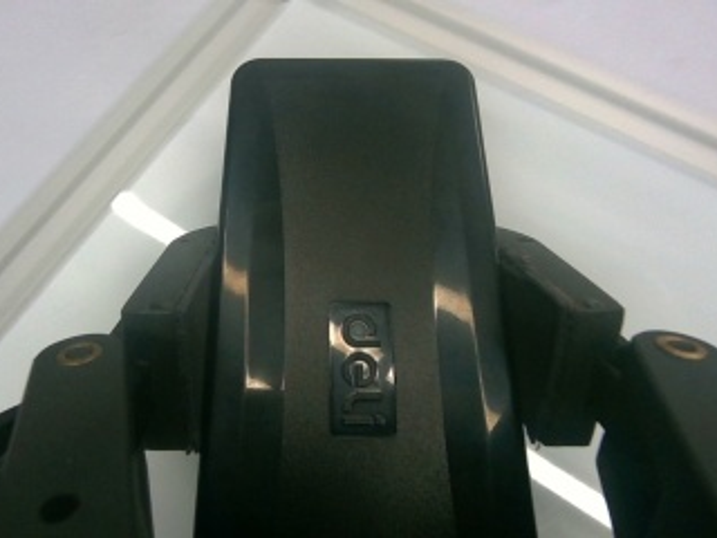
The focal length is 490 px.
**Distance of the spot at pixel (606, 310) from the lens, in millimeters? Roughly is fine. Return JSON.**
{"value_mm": 66}

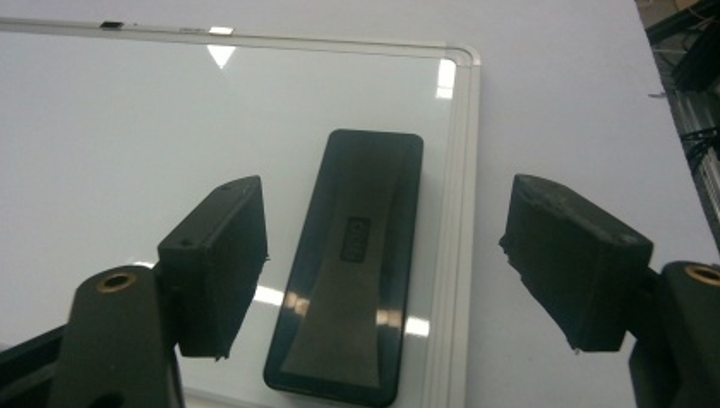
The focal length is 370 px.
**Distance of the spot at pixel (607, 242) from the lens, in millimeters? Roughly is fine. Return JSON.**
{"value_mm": 70}

